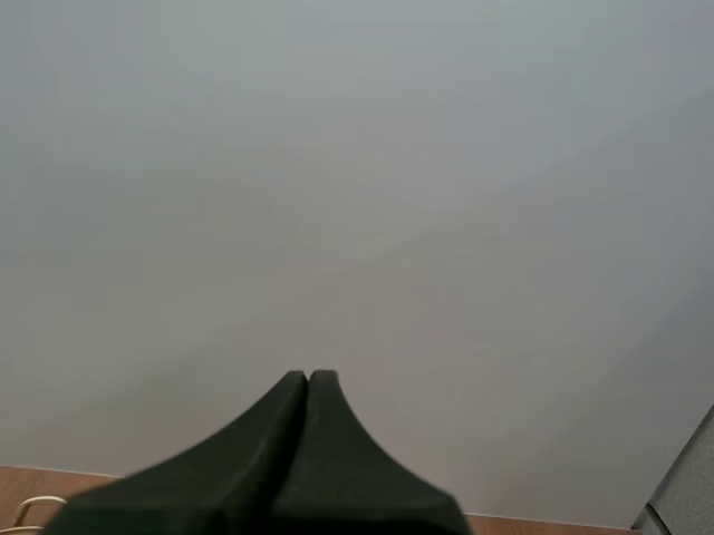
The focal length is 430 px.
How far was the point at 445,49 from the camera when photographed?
1.035ft

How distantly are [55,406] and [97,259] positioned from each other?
0.21 metres

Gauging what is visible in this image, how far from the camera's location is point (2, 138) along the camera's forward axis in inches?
13.74

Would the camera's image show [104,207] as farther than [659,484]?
No

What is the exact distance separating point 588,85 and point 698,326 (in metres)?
0.27

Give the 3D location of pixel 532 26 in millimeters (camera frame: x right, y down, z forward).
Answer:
(125, -178, 309)

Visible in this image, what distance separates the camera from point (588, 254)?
1.264 feet

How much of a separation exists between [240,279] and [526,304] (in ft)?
0.88

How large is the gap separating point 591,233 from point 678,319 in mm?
138

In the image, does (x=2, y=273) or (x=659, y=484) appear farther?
(x=659, y=484)

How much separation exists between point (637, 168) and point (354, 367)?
311 millimetres

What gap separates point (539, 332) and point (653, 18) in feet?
0.89

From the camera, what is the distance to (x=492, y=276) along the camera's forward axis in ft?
1.30

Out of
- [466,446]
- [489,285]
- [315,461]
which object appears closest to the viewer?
[315,461]

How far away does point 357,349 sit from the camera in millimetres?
434

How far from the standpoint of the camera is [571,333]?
42.3cm

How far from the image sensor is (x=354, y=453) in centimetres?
7.0

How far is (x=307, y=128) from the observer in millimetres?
341

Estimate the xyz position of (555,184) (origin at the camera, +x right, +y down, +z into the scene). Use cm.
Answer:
(16.2, -7.3, 35.7)

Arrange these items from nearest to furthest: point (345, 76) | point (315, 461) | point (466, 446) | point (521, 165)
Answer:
point (315, 461) < point (345, 76) < point (521, 165) < point (466, 446)

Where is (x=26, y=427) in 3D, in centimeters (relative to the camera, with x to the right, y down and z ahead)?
(-38.6, 18.0, 49.5)

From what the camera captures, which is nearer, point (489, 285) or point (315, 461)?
point (315, 461)

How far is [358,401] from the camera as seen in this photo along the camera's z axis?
0.47m
